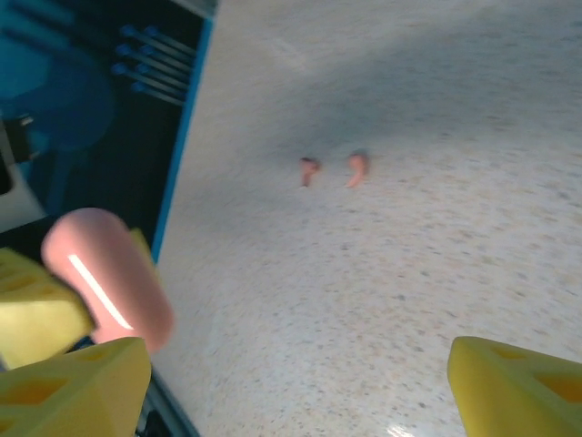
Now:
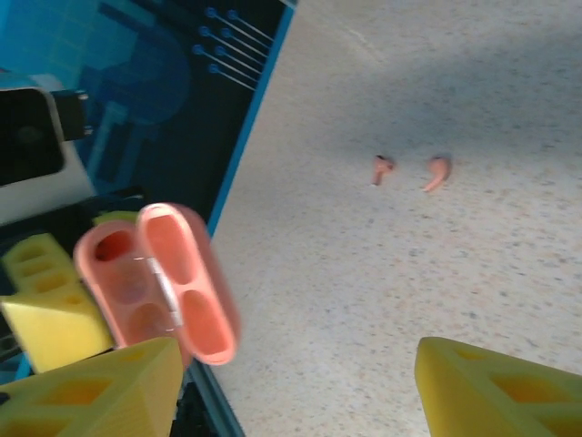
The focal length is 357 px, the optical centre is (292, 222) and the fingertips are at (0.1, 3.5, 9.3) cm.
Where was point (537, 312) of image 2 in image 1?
[453, 286]
